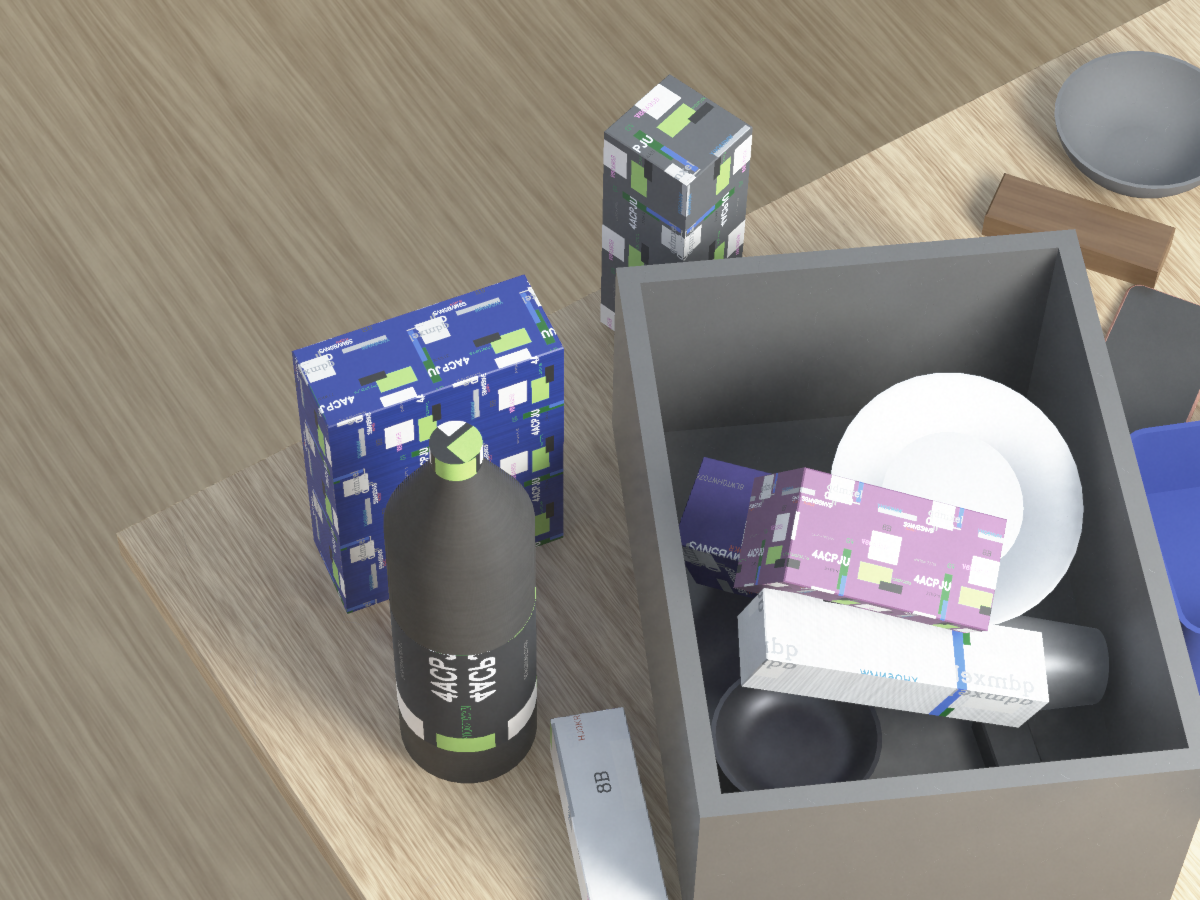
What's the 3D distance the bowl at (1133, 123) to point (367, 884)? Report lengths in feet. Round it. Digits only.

3

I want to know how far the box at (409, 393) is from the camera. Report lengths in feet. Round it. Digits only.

6

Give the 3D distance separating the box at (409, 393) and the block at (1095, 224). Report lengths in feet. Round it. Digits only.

2

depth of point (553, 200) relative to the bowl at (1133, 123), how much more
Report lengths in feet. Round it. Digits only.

4

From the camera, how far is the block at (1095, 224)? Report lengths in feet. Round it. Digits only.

7

